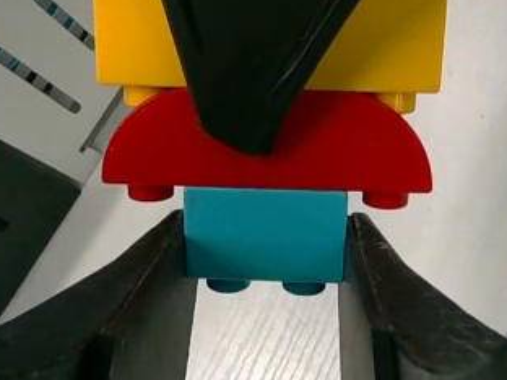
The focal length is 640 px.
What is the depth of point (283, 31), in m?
0.10
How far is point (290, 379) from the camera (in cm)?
28.4
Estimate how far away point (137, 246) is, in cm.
12.0
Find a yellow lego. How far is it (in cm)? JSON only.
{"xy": [385, 52], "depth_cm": 11.5}
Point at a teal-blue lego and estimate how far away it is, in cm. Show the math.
Location: (246, 234)
Edges: (185, 238), (343, 244)
Apparent size = sqrt((343 - 185)**2 + (244 - 238)**2) = 158 px
True size ~ 3.1 cm
Distance = focal length * true size / apparent size = 640 * 3.1 / 158 = 12.6 cm
